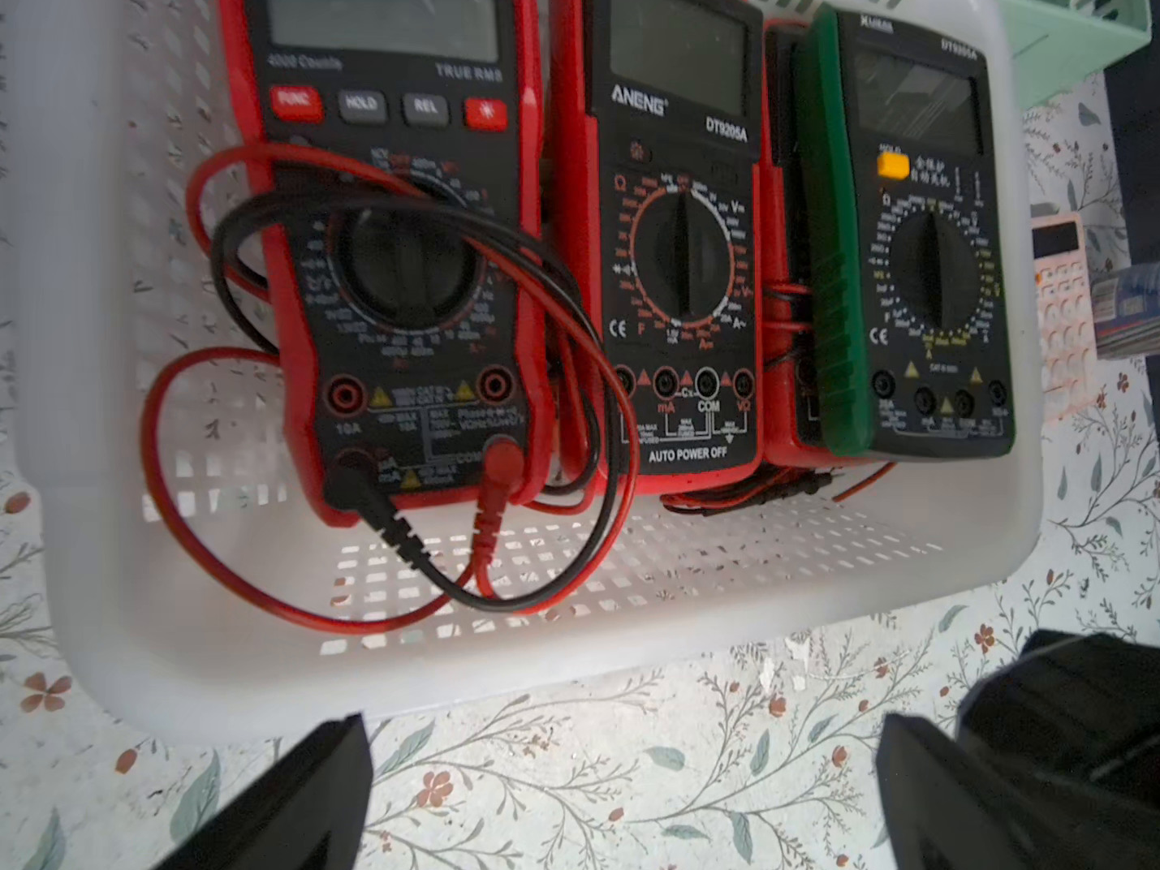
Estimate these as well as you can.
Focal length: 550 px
If this image were projected onto a thin screen and watched from behind the screen, would the green multimeter appear to the right or left of the red meter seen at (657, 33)? Left.
Suppose the red meter gets towed away from the green multimeter. Which side of the red meter is at the front, left or right? Left.
